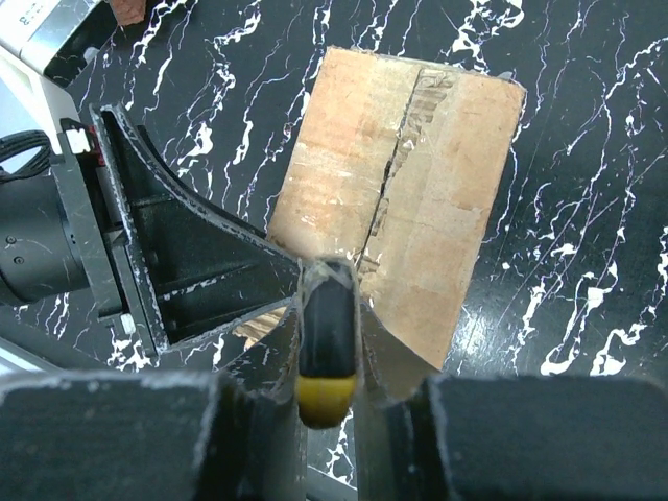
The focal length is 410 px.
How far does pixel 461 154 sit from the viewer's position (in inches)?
7.57

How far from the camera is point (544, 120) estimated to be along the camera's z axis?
1.279ft

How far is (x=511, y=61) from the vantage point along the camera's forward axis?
402 mm

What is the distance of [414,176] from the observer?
0.646 feet

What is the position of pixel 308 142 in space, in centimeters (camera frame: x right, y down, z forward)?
(-1.5, -5.9, 21.3)

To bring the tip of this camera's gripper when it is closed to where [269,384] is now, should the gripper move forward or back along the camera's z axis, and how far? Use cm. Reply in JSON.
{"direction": "back", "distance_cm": 7.6}

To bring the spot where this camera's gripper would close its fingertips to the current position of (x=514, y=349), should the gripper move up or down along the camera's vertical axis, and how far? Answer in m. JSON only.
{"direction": "down", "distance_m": 0.068}

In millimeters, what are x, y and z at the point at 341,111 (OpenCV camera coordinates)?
(2, -74, 210)

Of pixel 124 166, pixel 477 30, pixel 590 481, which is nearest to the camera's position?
pixel 590 481

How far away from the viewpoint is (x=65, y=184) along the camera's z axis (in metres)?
0.164

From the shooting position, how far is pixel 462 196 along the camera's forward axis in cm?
19.1

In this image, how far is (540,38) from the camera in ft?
1.303

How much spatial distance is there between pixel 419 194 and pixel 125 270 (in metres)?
0.133

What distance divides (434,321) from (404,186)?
66 millimetres

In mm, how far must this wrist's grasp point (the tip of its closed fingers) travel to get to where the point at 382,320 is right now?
53

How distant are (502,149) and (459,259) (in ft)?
0.178

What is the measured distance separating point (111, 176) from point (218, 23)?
0.417 meters

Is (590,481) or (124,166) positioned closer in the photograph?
(590,481)

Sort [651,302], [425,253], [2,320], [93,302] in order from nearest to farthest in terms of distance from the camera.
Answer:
[425,253], [651,302], [93,302], [2,320]

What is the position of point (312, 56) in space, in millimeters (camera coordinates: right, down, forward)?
(-29, -222, 455)

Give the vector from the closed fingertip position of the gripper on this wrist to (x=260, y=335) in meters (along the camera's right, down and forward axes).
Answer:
(-0.039, 0.023, 0.064)

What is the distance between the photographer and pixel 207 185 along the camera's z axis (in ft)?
1.555

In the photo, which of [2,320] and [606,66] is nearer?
[606,66]

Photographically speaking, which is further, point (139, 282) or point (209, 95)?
point (209, 95)

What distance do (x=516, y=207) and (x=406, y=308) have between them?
25.0 cm

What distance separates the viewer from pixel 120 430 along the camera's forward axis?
1.23 inches
